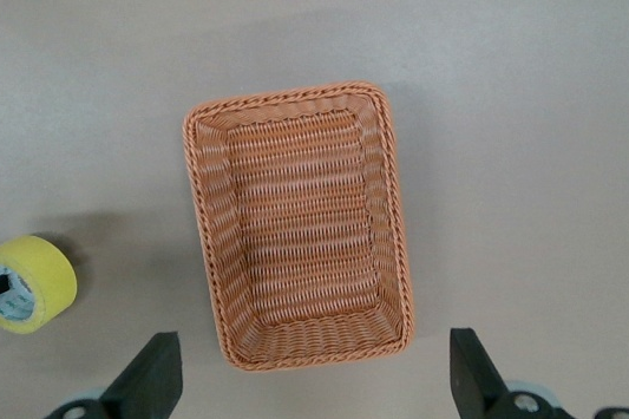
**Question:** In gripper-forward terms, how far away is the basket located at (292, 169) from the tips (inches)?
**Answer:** Roughly 17.1 in ahead of the tips.

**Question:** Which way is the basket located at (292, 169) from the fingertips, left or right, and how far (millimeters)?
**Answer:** 55 mm left.

